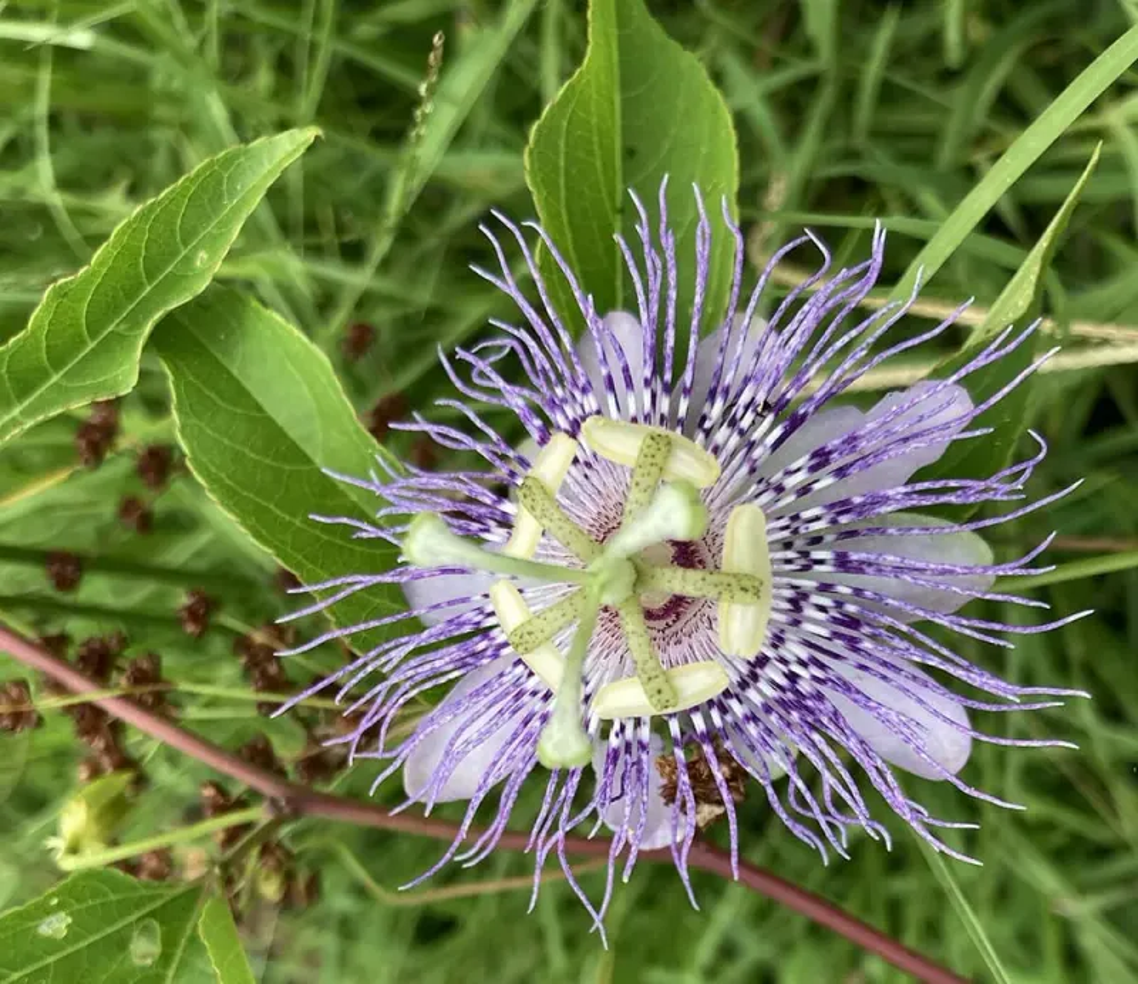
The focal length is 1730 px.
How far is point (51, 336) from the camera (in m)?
0.160
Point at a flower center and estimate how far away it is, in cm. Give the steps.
Position in the image: (618, 579)
Edge pixels: (515, 650), (757, 508)
Size in pixels = sqrt((757 - 515)^2 + (650 - 508)^2) = 281 px
Real size: about 2.4 cm
Depth = focal length * real size / size in pixels = 1730 * 2.4 / 281 = 14.8 cm
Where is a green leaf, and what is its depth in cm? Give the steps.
Position in the image: (273, 438)
Edge pixels: (194, 302), (376, 615)
Size in pixels = sqrt((376 - 194)^2 + (615 - 302)^2) = 362 px
Real size: about 3.5 cm
Depth = focal length * real size / size in pixels = 1730 * 3.5 / 362 = 16.7 cm
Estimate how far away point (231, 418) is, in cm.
16.5
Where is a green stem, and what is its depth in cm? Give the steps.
Position in the image: (160, 841)
Edge pixels: (60, 868), (263, 811)
Size in pixels = sqrt((263 - 60)^2 + (868 - 811)^2) = 211 px
Real size: about 2.0 cm
Depth = focal length * real size / size in pixels = 1730 * 2.0 / 211 = 16.4 cm
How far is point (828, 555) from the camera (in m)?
0.158
